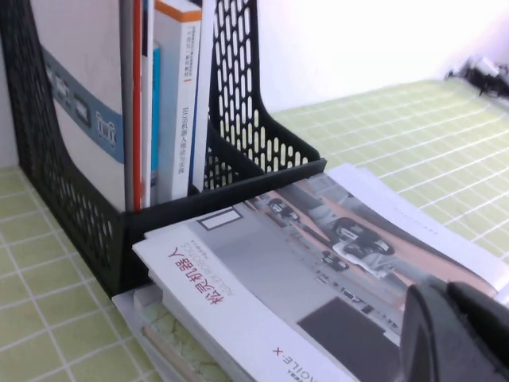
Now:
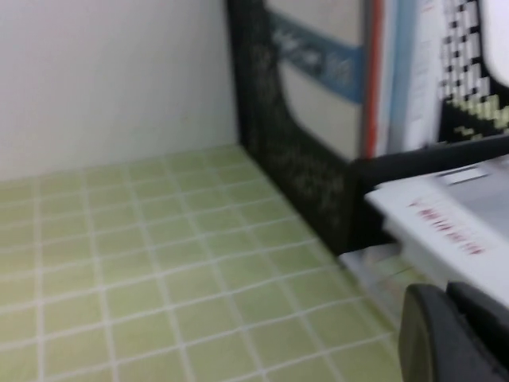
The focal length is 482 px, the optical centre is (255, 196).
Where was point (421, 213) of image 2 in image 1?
[179, 263]
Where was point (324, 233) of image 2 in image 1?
[100, 273]
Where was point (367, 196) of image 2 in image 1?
[133, 247]
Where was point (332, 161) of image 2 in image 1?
[103, 207]
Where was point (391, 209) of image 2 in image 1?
[153, 262]
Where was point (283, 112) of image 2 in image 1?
[58, 150]
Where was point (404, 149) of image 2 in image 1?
[170, 199]
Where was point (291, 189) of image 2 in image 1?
[70, 225]
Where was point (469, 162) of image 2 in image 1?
[228, 204]
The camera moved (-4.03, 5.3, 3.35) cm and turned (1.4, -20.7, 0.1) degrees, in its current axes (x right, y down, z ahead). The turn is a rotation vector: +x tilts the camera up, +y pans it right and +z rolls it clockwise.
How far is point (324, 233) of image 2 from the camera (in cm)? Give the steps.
Same point in image 1: (100, 273)
Lens distortion: small
With the camera's turn undone = (100, 273) rotated by (-1.4, 20.7, -0.1) degrees = (279, 281)
Shift in y = 281 - 233 = 48 px
Pixels from centre = 281 - 196 = 85 px
Depth = (focal length × move down - pixels from centre × move ahead) / shift = (482 × 5.3 - 85 × 3.35) / 48 = (2554.6 - 284.75) / 48 = 2269.85 / 48 = 47.3 cm
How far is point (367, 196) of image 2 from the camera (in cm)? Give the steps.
Same point in image 1: (133, 247)
Lens distortion: small
With the camera's turn undone = (133, 247) rotated by (-1.4, 20.7, -0.1) degrees = (310, 258)
Shift in y = 258 - 196 = 62 px
Pixels from centre = 258 - 196 = 62 px
Depth = (focal length × move down - pixels from centre × move ahead) / shift = (482 × 5.3 - 62 × 3.35) / 62 = (2554.6 - 207.7) / 62 = 2346.9 / 62 = 37.9 cm
